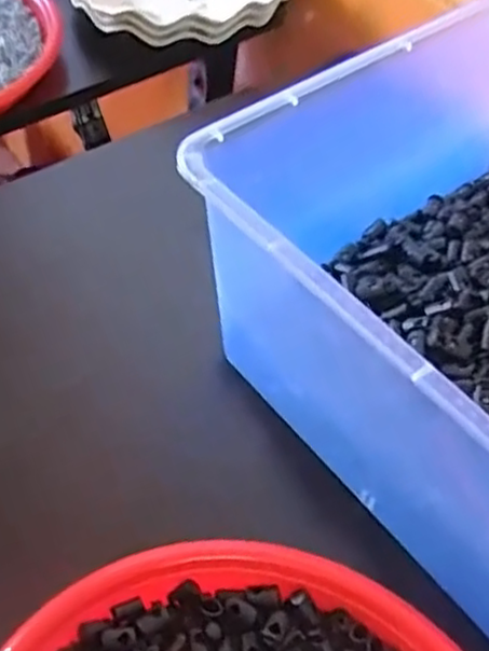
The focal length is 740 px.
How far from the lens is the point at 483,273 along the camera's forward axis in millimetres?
428

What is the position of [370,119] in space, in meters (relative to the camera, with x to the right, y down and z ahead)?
(0.065, -0.111, 0.419)

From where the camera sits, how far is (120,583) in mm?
326

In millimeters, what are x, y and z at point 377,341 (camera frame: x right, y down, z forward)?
(46, 6, 279)

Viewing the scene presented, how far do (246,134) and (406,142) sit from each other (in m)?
0.142

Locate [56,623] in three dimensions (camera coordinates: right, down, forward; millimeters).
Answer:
(-83, 132, 311)

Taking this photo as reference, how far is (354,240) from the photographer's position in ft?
1.556

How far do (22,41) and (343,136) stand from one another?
1.091 feet

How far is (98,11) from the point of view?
601 millimetres

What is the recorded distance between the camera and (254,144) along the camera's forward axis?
1.174 ft

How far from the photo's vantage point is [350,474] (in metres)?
0.387

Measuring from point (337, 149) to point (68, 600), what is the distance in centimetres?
26.9

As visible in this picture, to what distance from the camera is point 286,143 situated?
37.5 cm

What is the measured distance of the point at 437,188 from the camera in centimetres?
51.1

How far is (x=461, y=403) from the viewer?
10.44 inches

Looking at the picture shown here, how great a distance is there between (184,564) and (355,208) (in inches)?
9.34
